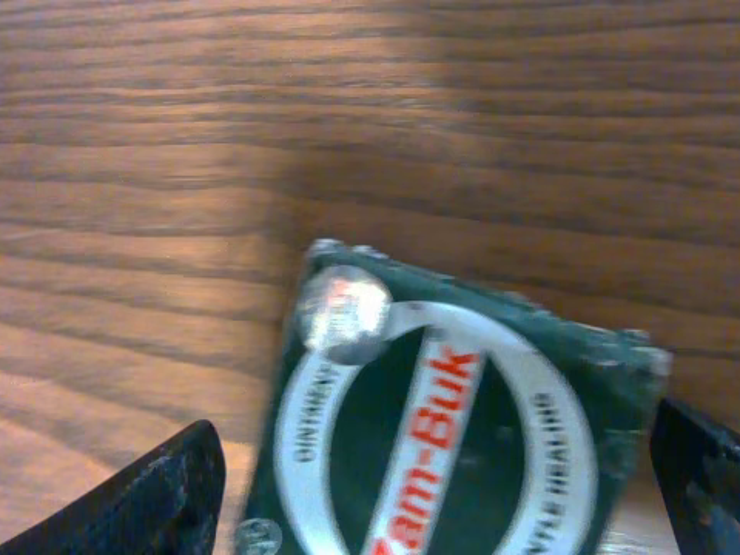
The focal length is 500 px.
From the fingertips, how would one move along the gripper's axes to arrive at the green packet? Roughly is fine. 6 mm right, 17 mm up and 5 mm back
